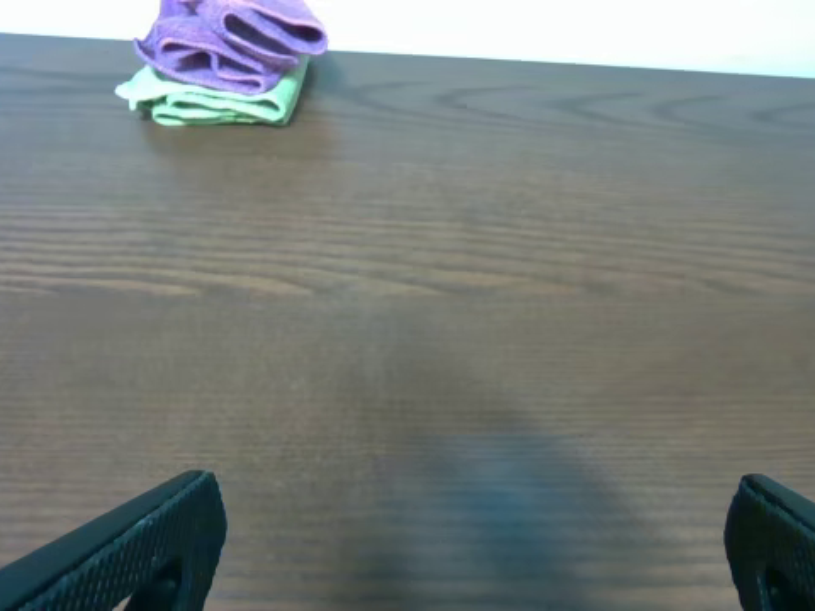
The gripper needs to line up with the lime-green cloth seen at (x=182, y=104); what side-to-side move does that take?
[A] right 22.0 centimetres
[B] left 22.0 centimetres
[B]
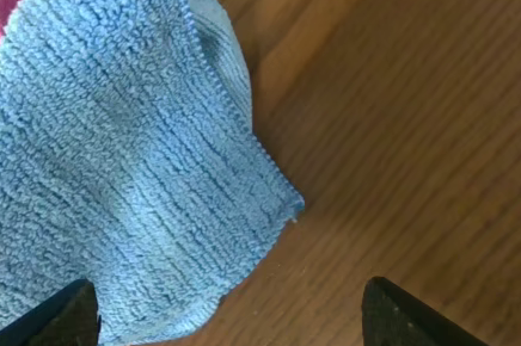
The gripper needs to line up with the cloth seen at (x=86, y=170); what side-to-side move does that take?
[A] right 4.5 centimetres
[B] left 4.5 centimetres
[B]
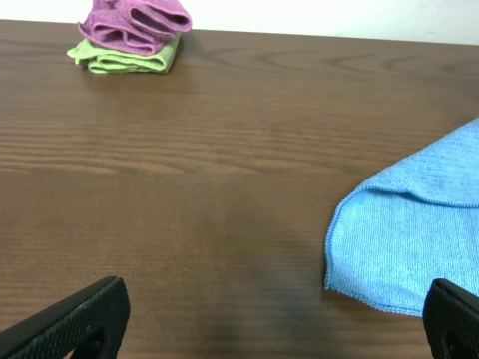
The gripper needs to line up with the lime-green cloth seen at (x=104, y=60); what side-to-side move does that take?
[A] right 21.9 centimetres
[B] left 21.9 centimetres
[B]
